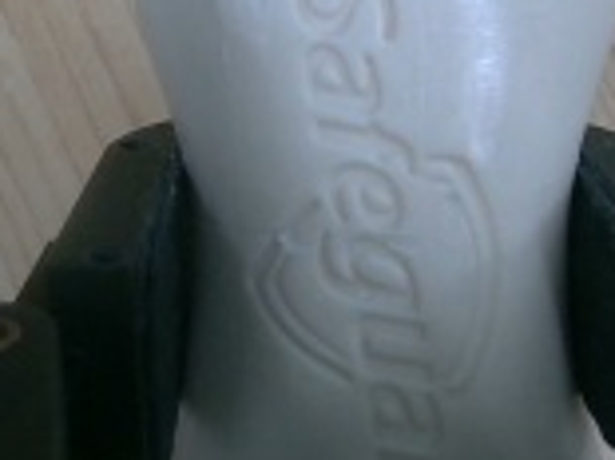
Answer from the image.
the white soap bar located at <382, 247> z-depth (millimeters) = 66
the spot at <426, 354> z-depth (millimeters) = 68
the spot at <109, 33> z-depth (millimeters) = 167
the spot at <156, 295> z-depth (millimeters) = 70
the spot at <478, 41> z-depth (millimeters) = 63
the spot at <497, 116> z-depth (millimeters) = 65
